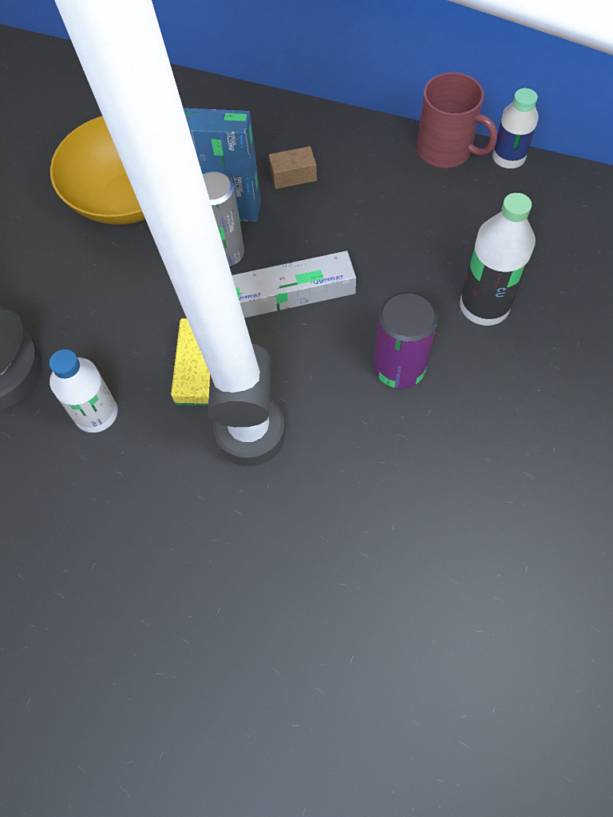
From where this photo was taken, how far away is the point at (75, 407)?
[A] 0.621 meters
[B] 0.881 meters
B
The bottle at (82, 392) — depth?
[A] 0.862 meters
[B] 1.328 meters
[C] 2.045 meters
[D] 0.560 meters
A
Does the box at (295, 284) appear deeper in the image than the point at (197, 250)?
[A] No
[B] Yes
B
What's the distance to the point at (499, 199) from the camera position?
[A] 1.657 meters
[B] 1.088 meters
B
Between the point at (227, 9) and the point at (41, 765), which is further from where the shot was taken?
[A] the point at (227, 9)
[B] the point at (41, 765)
A
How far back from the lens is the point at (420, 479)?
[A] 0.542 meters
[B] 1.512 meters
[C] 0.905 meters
C
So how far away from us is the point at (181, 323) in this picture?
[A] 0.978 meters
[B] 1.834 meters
A
